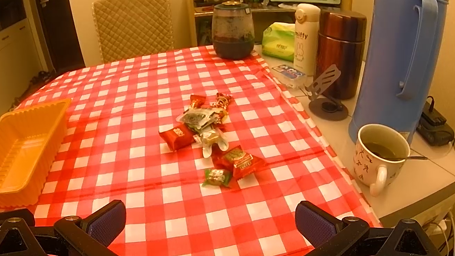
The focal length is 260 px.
Suppose a gap were cut just big enough for the jar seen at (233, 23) to drop through. Could the red snack packet seen at (179, 137) be dropped through it? -> yes
From one position equally far from both, which of the jar or the red snack packet seen at (179, 137) would still fit entirely in the frame at a tighter zoom? -> the red snack packet
Cutting away the image from the bottom up, is the red snack packet seen at (179, 137) gone before the jar? -> yes
